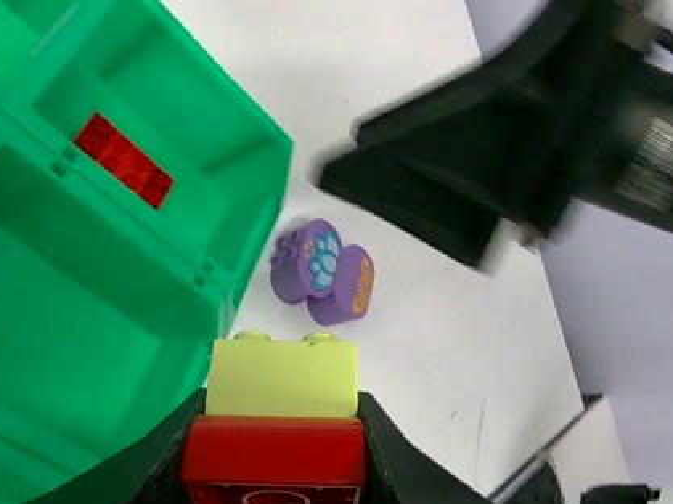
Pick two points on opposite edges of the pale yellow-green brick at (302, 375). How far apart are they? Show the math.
Actual size ≈ 3.1 cm
Opposite edges: (209, 372), (356, 378)
Size in the image = √((356 - 209)² + (378 - 372)²) = 147 px
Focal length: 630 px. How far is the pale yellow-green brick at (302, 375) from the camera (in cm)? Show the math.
Depth = focal length · actual size / size in the image = 630 · 3.1 / 147 = 13.3 cm
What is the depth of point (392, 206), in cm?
24.9
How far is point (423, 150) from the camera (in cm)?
23.5
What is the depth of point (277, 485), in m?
0.12
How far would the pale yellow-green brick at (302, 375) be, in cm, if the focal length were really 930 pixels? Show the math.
Depth = focal length · actual size / size in the image = 930 · 3.1 / 147 = 19.6 cm
